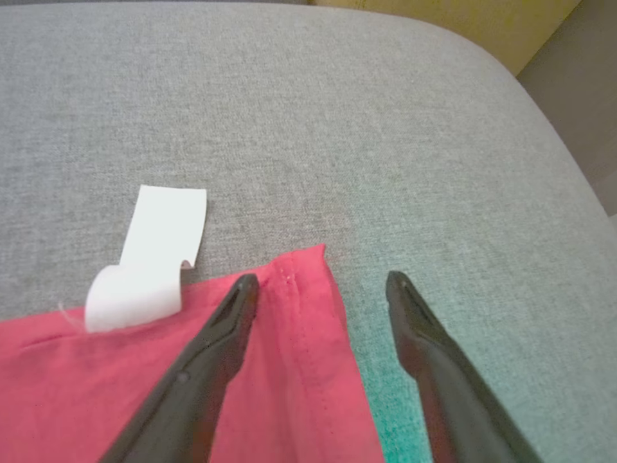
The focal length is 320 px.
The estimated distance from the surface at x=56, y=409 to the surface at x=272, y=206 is 9.4 centimeters.
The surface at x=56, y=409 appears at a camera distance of 8.3 centimeters.
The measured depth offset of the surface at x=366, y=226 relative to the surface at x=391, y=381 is 2.8 centimeters.
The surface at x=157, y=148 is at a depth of 13.5 centimeters.
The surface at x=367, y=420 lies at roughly 9.3 centimeters from the camera.
